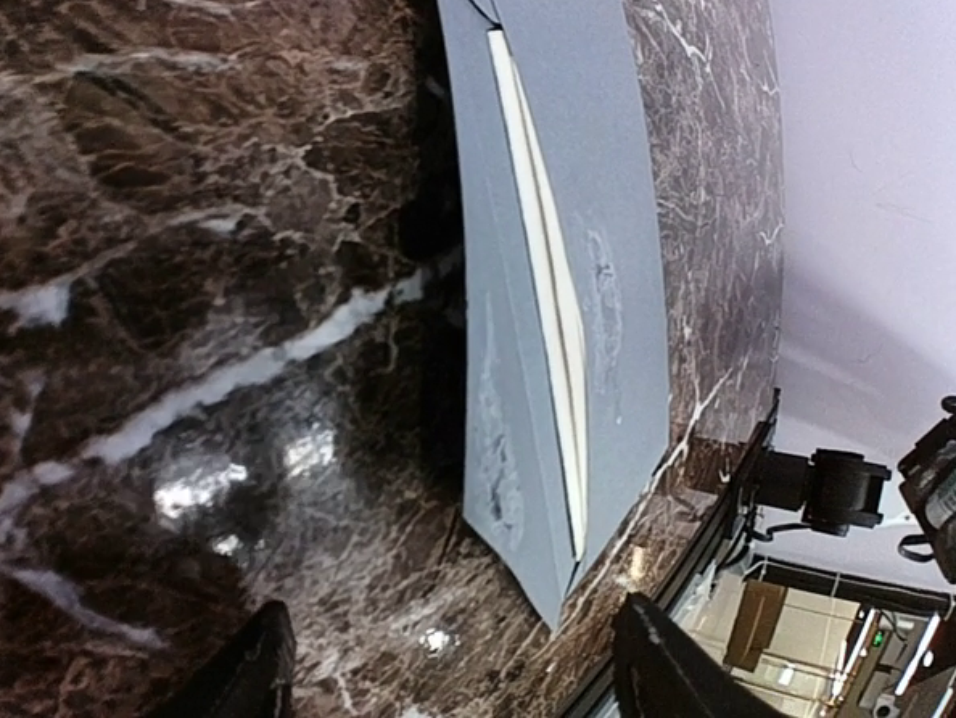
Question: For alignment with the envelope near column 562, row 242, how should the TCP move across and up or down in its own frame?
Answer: right 33 mm / up 45 mm

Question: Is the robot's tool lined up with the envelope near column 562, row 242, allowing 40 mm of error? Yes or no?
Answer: no

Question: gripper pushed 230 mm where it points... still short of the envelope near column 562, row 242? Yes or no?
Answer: no

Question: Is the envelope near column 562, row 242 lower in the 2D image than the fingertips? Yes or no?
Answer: no

